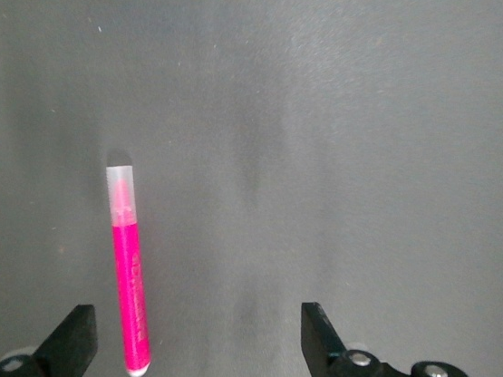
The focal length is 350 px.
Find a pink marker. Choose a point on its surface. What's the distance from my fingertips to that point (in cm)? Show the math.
Where the fingertips would meet: at (200, 326), depth ≈ 16.4 cm
Pink marker: at (120, 176), depth ≈ 21.0 cm
Forward = object depth - fingertip depth = 21.0 - 16.4 = 4.6 cm
Right of the fingertips ≈ -5.1 cm
Down from the fingertips ≈ -7.3 cm
Distance = sqrt(forward^2 + right^2 + down^2) = sqrt(4.6^2 + (-5.1)^2 + (-7.3)^2) = 10.0 cm
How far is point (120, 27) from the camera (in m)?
0.205
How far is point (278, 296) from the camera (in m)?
0.224
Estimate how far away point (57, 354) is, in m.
0.116
